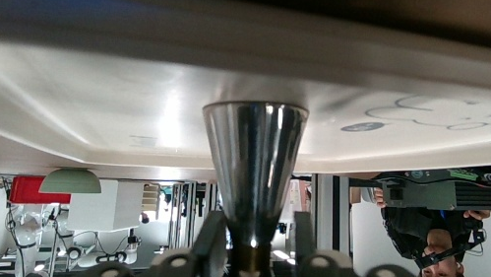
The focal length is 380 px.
The z-distance from the camera to the shiny steel jigger is 5.0 inches.
The TCP, moving up or down in the tool frame to center on the shiny steel jigger, needs to go 2.1 inches up.
